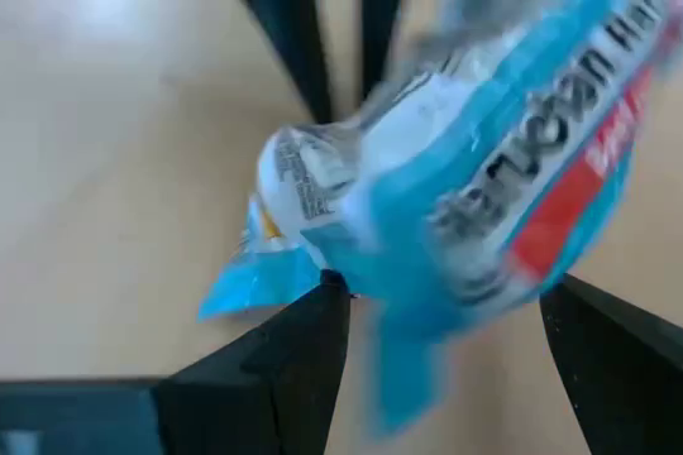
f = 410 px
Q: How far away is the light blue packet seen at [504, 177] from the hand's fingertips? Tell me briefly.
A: 0.043 m away.
